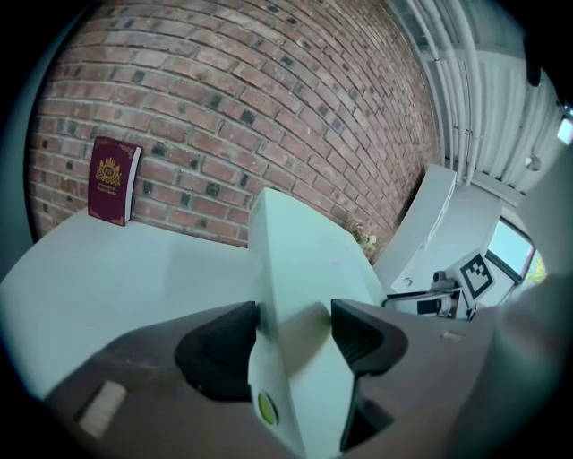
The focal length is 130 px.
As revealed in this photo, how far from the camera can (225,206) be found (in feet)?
1.337

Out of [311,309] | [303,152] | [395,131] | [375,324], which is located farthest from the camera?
[395,131]

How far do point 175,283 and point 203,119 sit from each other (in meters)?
0.415

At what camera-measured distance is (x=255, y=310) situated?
86mm

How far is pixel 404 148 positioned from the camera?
64.0 cm

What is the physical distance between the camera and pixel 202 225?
0.400 m

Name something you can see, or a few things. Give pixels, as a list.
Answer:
- slab (296, 261)

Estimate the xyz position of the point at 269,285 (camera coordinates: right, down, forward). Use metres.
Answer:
(-0.014, 0.038, 0.091)

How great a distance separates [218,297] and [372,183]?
83.8 centimetres

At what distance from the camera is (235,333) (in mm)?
62

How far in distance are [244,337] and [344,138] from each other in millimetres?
640

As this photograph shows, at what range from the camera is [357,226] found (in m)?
0.591

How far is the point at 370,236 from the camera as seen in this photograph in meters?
0.587

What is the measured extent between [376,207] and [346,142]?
49.9 cm

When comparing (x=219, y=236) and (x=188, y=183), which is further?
(x=219, y=236)

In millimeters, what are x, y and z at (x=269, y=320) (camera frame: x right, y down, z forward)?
(-13, 58, 79)

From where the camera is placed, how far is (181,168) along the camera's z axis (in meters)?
0.295

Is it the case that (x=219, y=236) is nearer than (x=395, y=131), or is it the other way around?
(x=219, y=236)
